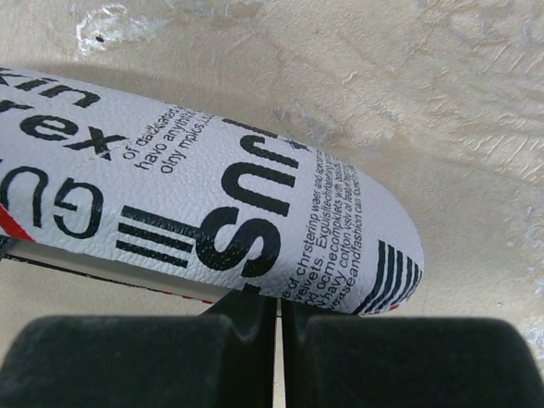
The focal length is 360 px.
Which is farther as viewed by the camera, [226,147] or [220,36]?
[220,36]

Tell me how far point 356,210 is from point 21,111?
3.12 inches

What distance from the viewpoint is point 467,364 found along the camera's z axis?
0.031 metres

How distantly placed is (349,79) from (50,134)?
0.099 m

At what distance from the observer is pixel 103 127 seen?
3.16 inches

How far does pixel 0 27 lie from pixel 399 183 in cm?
15.7

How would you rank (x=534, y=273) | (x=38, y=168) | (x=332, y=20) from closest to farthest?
(x=38, y=168), (x=332, y=20), (x=534, y=273)

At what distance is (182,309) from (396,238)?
0.114 m

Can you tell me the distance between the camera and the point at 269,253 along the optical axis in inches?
3.06

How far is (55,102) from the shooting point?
0.084 meters

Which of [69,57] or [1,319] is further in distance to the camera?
[1,319]

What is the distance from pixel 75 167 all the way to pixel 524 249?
0.569ft

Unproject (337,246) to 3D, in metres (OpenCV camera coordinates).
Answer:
(0.015, 0.010, 0.084)

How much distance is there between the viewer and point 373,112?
13.7 cm

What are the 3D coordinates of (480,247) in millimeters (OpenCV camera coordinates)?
(92, 19, 155)

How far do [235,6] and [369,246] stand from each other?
0.094m

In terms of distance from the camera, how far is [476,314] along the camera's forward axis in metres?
0.167

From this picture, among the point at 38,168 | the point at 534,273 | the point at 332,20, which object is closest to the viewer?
the point at 38,168

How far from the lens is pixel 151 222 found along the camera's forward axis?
0.234 feet

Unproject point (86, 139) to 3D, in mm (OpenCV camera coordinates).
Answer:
(-39, -13, 76)

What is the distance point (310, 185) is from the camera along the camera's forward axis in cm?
9.0

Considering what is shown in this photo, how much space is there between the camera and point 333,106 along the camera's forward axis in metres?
0.136

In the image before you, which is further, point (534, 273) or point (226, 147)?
point (534, 273)
